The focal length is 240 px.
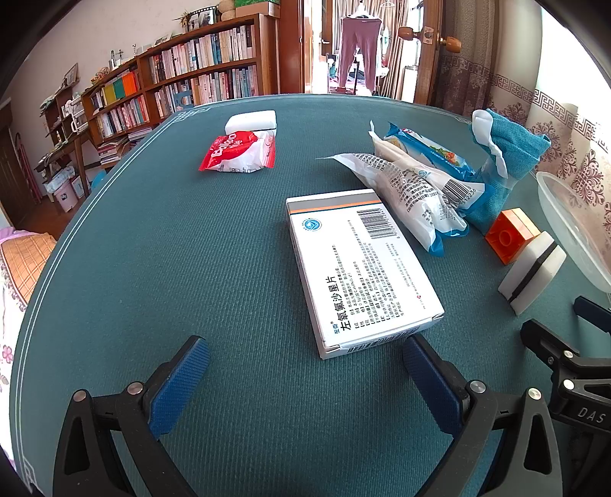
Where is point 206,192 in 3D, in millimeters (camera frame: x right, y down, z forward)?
(-91, -69, 191)

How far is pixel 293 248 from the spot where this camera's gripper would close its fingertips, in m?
0.050

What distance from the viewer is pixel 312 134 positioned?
0.856 feet

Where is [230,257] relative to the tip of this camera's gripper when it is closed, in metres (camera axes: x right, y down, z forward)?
(-0.049, -0.042, 0.015)

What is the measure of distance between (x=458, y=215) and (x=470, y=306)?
59 mm

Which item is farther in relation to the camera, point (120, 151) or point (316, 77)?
point (316, 77)

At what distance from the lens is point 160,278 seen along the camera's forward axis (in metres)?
0.136

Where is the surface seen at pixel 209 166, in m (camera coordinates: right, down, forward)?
(-0.092, -0.096, 0.192)

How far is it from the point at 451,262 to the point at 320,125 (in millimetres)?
253

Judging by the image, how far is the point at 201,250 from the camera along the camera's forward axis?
0.150 meters

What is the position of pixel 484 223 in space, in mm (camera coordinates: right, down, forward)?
(146, -38, 151)

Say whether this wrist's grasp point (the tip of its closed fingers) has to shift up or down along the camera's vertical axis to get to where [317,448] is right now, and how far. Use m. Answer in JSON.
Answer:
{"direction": "down", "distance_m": 0.044}

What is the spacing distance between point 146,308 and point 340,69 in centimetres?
284.1

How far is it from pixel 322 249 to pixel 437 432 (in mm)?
114

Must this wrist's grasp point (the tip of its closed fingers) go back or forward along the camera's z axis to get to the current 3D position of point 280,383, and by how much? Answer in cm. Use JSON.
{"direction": "back", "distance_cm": 3.0}

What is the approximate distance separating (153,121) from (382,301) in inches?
67.79

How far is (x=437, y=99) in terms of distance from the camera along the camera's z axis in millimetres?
696

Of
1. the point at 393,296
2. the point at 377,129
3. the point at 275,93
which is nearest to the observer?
the point at 393,296

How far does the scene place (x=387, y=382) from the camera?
0.326ft

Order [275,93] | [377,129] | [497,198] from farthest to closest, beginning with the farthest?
1. [275,93]
2. [377,129]
3. [497,198]

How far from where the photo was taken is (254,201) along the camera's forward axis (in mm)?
180

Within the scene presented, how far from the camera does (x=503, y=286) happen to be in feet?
0.405

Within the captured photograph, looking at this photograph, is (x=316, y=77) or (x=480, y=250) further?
(x=316, y=77)

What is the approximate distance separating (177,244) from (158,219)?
0.047 metres

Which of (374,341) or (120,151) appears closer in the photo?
(374,341)

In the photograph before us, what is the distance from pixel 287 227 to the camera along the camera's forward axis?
0.160 metres

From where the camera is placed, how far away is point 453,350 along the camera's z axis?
106 millimetres
